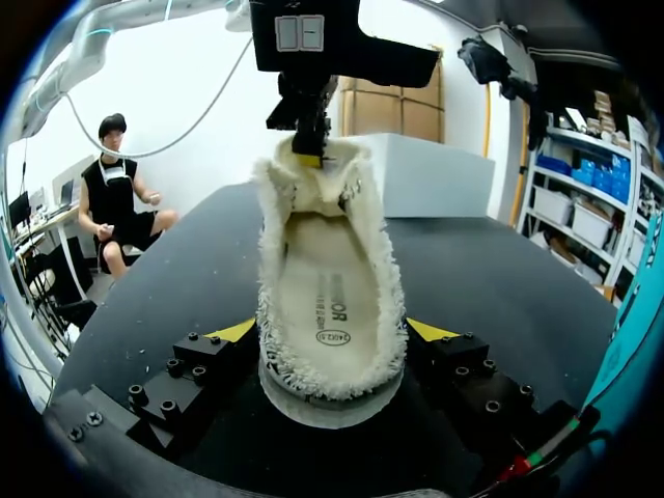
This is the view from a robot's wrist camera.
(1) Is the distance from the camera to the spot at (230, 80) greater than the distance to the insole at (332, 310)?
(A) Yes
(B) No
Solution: A
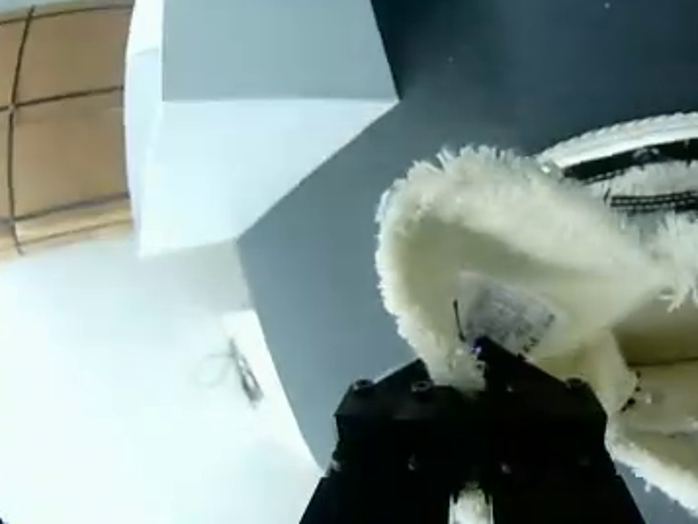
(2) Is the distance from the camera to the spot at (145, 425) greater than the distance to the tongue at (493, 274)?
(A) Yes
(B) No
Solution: A
